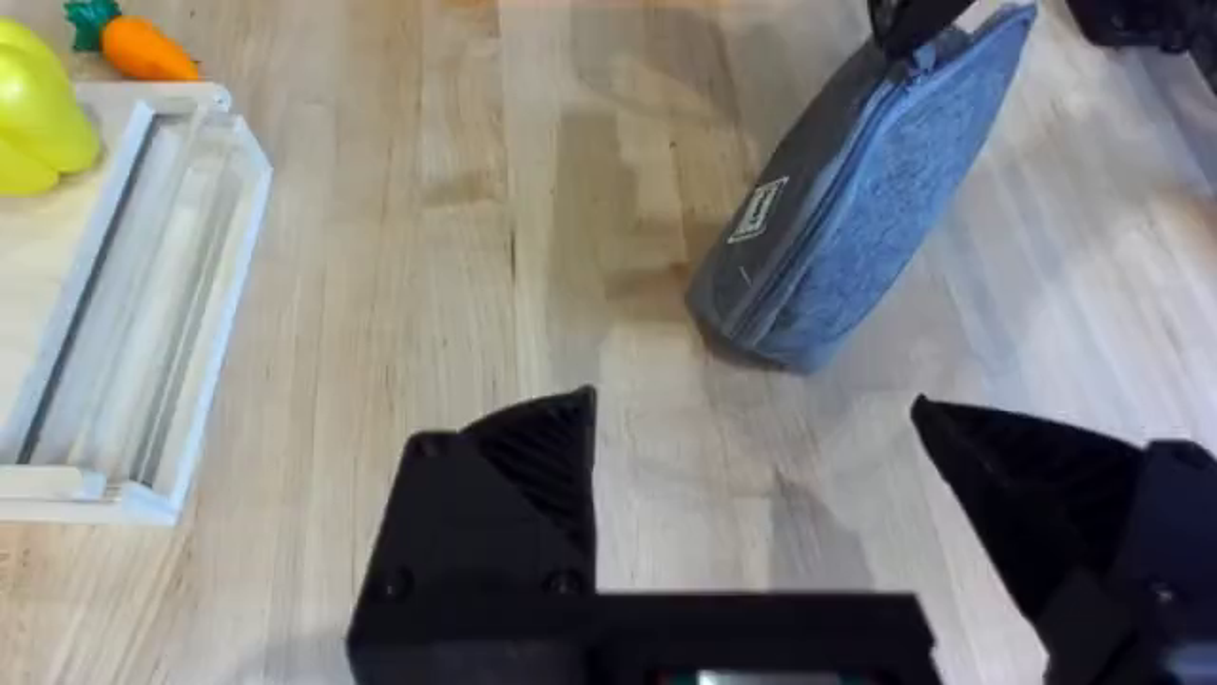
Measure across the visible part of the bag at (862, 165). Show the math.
Physical span ≈ 7.4 cm
Edges: (797, 122), (938, 215)
Span in pixels = √((938 - 797)² + (215 - 122)²) = 169 px
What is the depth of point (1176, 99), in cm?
41.2
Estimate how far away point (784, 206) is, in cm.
29.1
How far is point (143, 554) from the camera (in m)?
0.287
